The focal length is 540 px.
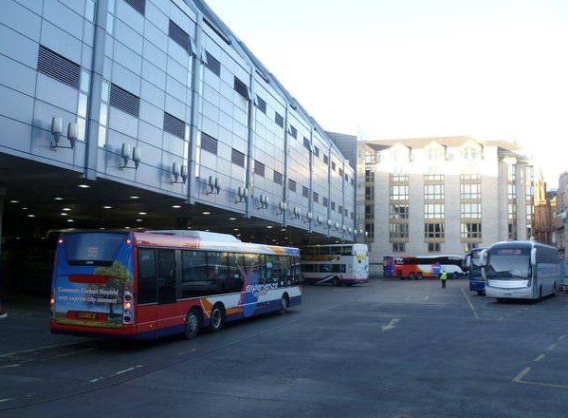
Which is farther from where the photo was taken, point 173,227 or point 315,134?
point 315,134

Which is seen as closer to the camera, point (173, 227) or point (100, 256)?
point (100, 256)

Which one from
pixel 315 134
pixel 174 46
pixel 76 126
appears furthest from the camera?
pixel 315 134

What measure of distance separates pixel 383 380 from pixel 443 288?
37.7m

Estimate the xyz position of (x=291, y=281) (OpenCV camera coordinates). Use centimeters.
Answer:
(33, 312, 2334)

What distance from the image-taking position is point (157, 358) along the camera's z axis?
12369 millimetres

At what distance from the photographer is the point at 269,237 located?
56.7 metres

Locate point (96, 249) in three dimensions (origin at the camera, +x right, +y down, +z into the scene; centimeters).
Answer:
(-458, 98, 1323)

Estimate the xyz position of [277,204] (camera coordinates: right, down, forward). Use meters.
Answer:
(-0.48, -0.31, 38.84)

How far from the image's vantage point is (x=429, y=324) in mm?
19133

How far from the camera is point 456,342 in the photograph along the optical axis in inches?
587

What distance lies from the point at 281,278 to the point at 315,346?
8139 mm

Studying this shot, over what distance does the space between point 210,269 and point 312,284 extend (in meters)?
37.2

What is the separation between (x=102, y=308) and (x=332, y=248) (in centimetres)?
3763

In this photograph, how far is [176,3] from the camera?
2507 cm

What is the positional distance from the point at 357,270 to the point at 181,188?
2687 centimetres

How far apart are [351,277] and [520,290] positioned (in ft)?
69.4

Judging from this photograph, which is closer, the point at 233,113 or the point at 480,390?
the point at 480,390

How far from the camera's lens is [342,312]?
23564 mm

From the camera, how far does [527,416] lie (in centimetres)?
772

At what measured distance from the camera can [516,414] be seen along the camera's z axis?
25.7 ft

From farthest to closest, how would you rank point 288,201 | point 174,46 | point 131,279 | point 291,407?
point 288,201 > point 174,46 > point 131,279 > point 291,407

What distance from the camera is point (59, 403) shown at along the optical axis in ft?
27.1
